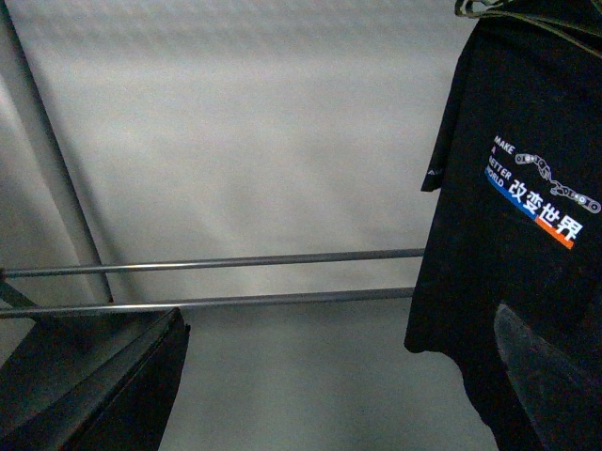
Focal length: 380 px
Give me the depth of the spot at pixel 458,160. [cm] Reply in plain English.
Around 71.0 centimetres.
Depth reading at the black T-shirt @ 526,234 in cm? Reply in plain English.
Somewhere near 60.9 centimetres.
How far is the black T-shirt @ 526,234 to the spot at pixel 19,68 in cm? Reply in plain English.
Somewhere around 144.4 centimetres.
What's the 3D distance the spot at pixel 458,160 to the spot at pixel 3,113 in cm? Reply in plain English.
Roughly 133.2 centimetres in a straight line.
The spot at pixel 523,130 — depth in cm? Reply in plain English.
Maybe 57.8 centimetres.
